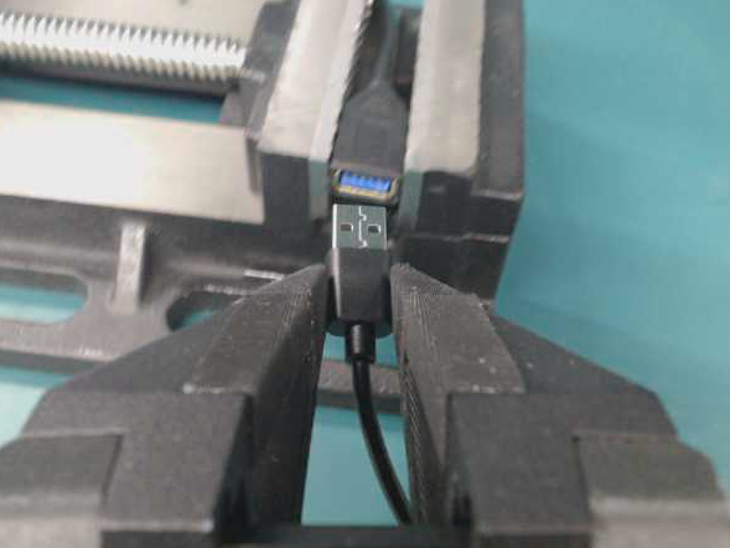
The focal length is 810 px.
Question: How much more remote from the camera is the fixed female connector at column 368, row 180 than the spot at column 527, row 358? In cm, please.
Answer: 9.5 centimeters.

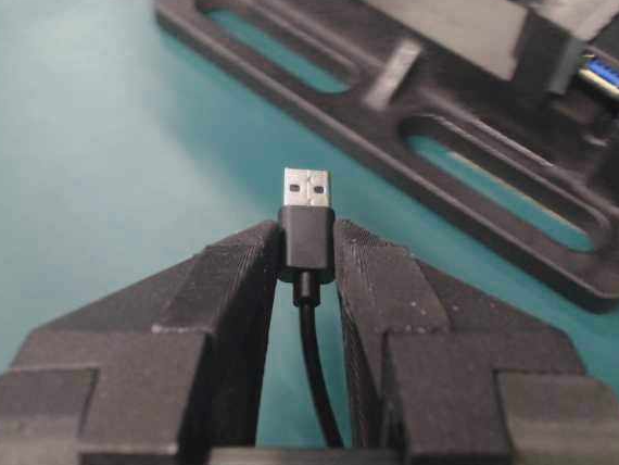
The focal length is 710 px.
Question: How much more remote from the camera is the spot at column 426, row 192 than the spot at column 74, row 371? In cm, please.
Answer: 14.0 centimeters.

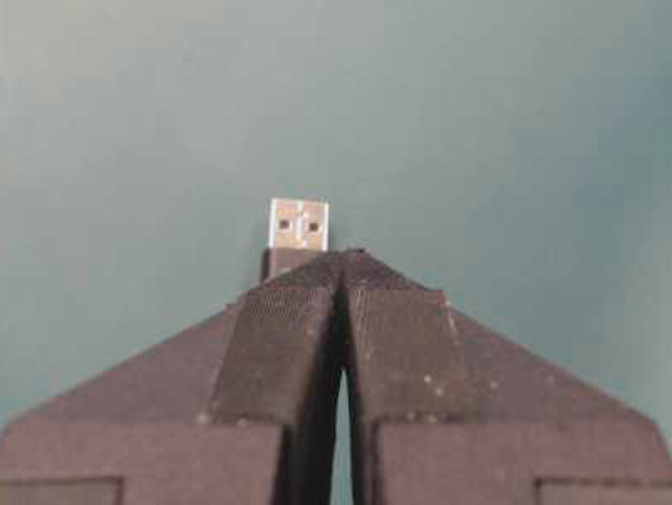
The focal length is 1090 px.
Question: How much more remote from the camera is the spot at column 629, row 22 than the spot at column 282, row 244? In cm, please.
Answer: 4.5 centimeters.

